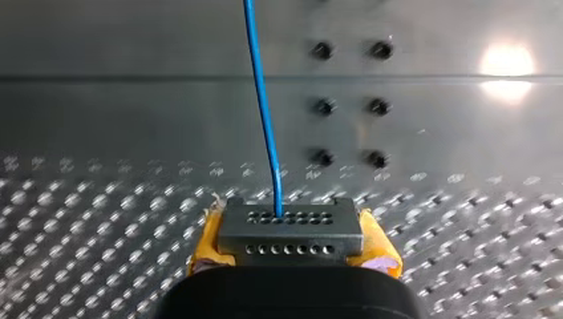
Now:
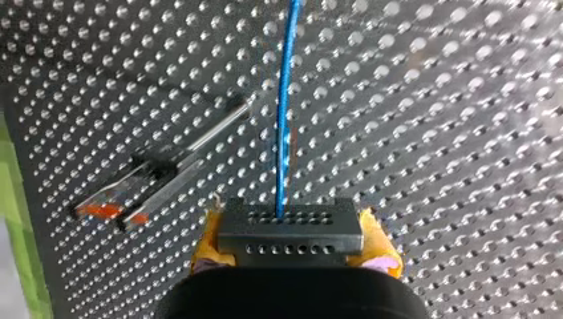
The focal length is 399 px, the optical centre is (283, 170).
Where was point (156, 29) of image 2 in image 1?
out of view
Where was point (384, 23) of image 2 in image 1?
[96, 216]
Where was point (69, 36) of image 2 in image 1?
out of view
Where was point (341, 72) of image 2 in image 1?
[72, 260]
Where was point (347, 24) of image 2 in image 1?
[64, 219]
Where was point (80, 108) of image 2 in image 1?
out of view
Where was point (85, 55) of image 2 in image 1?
out of view
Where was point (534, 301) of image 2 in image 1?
out of view
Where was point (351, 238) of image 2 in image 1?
moved
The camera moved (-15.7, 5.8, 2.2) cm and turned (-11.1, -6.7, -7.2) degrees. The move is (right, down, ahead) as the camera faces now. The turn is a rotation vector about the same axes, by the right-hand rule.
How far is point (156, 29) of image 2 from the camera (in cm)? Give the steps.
In image 1: out of view, so can't triangulate
Depth by eye ≈ 30.6 cm
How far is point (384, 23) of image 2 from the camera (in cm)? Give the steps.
In image 1: (96, 216)
Lens distortion: small
With the camera's turn undone = (96, 216) rotated by (11.1, 6.7, 7.2) degrees = (151, 118)
Parallax in x = 151 − 384 = -233 px
Pixels from centre = 151 − 283 = -132 px
Depth = (focal length × move right − pixels from centre × move ahead) ÷ parallax = (399 × (-15.7) − (-132) × 2.2) ÷ (-233) = (-6264.3 − (-290.4)) ÷ (-233) = -5973.9 ÷ (-233) = 25.6 cm
